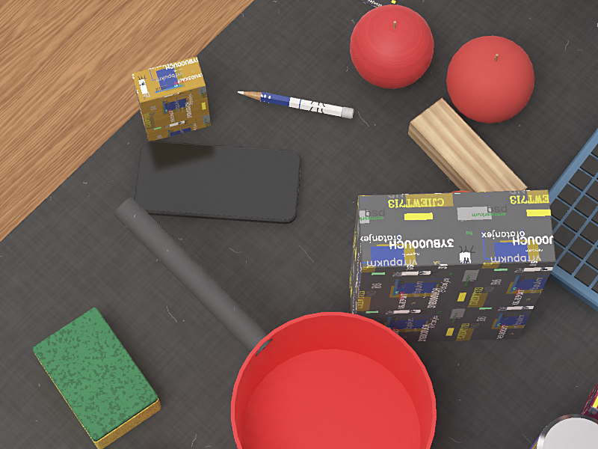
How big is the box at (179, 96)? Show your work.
Real span ~ 6.2 cm
Endpoints: (140, 107), (206, 90)
Apparent span = sqrt((206 - 140)**2 + (107 - 90)**2) = 68 px
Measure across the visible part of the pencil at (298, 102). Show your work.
Real span ~ 11.5 cm
Endpoints: (238, 91), (353, 113)
Apparent span = sqrt((353 - 238)**2 + (113 - 91)**2) = 117 px
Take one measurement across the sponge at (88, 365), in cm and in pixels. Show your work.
Real span ~ 10.8 cm
Endpoints: (63, 327), (131, 428)
Apparent span = sqrt((131 - 63)**2 + (428 - 327)**2) = 122 px
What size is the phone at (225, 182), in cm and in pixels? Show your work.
Real span ~ 15.3 cm
Endpoints: (137, 176), (298, 187)
Apparent span = sqrt((298 - 137)**2 + (187 - 176)**2) = 161 px
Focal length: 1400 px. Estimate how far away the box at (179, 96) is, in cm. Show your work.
Depth = focal length * real span / apparent span = 1400 * 6.2 / 68 = 127.6 cm
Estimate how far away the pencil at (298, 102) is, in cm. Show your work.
Depth = focal length * real span / apparent span = 1400 * 11.5 / 117 = 137.6 cm
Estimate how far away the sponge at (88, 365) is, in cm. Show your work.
Depth = focal length * real span / apparent span = 1400 * 10.8 / 122 = 123.9 cm
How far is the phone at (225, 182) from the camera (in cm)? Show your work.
Depth = focal length * real span / apparent span = 1400 * 15.3 / 161 = 133.0 cm
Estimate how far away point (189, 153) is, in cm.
134.3
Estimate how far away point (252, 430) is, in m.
1.25
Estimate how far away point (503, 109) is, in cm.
131.2
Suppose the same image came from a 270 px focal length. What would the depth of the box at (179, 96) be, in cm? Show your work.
Depth = focal length * real span / apparent span = 270 * 6.2 / 68 = 24.6 cm
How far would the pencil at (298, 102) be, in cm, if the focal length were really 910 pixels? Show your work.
Depth = focal length * real span / apparent span = 910 * 11.5 / 117 = 89.4 cm
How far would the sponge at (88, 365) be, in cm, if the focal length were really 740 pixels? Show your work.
Depth = focal length * real span / apparent span = 740 * 10.8 / 122 = 65.5 cm
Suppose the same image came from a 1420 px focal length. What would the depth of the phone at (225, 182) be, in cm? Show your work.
Depth = focal length * real span / apparent span = 1420 * 15.3 / 161 = 134.9 cm
